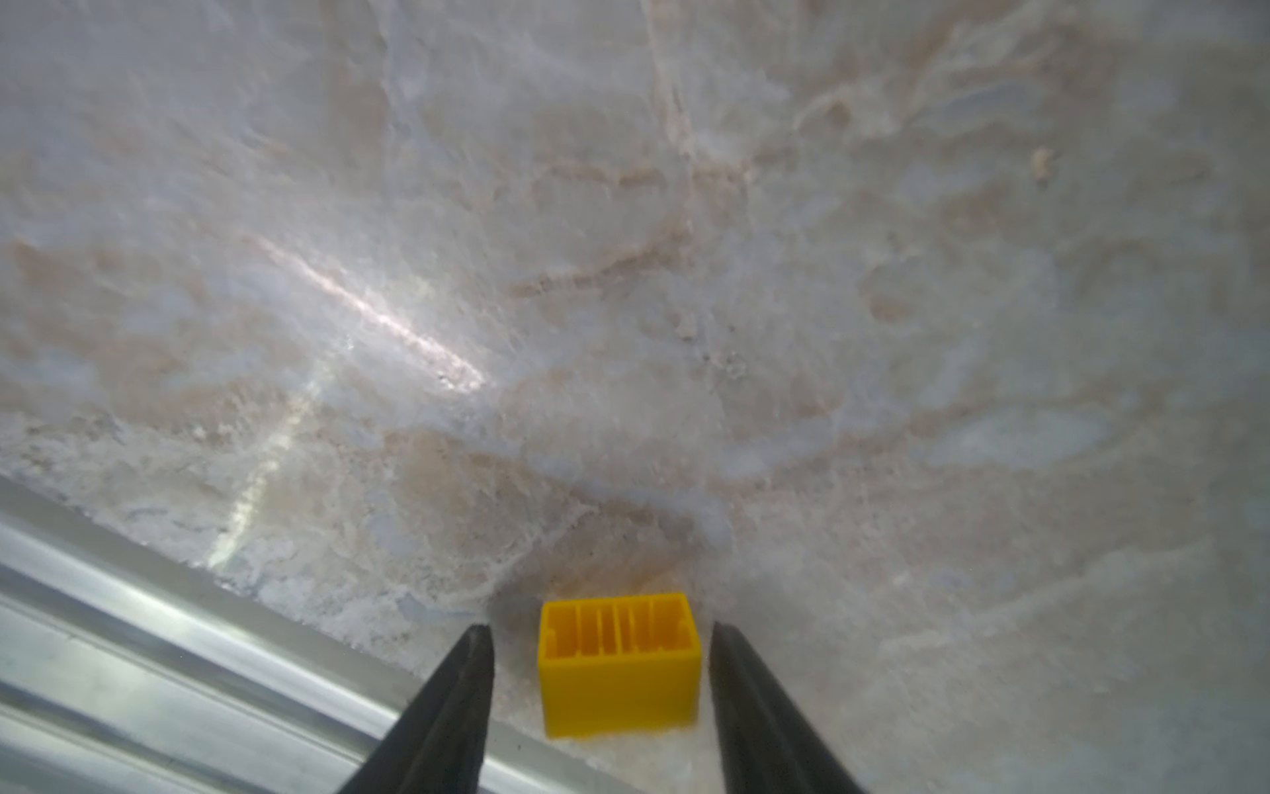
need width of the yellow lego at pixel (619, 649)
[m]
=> 0.031 m
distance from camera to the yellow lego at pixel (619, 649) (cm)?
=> 8.6 cm
